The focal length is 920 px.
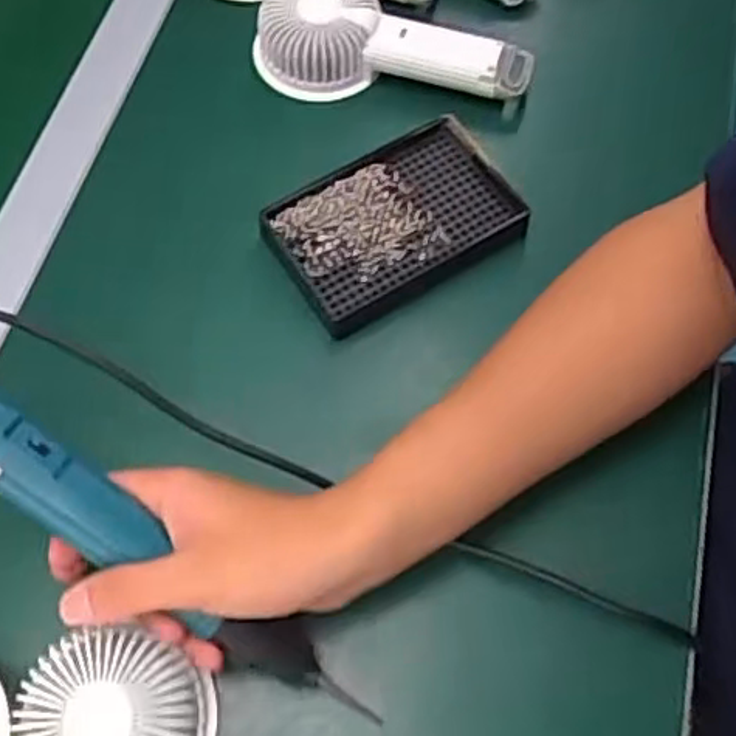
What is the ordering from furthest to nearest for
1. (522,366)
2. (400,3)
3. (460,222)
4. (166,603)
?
1. (400,3)
2. (460,222)
3. (522,366)
4. (166,603)

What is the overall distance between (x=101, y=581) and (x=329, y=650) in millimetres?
119

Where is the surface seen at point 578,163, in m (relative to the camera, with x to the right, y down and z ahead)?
(0.181, -0.176, 0.787)

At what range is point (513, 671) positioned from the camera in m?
0.452

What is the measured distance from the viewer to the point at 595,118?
769mm

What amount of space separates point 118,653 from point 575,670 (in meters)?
0.214

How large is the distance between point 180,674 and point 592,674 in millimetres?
193

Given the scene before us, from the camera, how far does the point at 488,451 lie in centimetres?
42.9

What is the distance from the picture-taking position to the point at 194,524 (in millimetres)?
400

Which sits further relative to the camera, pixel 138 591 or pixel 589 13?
pixel 589 13

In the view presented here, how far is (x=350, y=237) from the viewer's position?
54.0 cm

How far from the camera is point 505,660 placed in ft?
1.486

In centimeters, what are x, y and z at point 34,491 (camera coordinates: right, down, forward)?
(-14.4, 5.4, 39.7)

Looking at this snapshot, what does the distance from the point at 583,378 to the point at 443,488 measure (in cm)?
8.5

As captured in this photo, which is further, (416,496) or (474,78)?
(474,78)

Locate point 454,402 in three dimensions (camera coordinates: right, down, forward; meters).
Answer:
(0.041, 0.016, 0.435)

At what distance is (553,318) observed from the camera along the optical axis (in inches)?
17.26

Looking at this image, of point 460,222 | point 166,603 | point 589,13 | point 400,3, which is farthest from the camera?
point 589,13

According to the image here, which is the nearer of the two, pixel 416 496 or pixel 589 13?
pixel 416 496

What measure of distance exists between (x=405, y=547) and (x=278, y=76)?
338mm

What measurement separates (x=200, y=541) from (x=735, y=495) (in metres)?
0.255

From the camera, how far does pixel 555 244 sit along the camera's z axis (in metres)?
0.817

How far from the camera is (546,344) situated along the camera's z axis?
0.435 metres
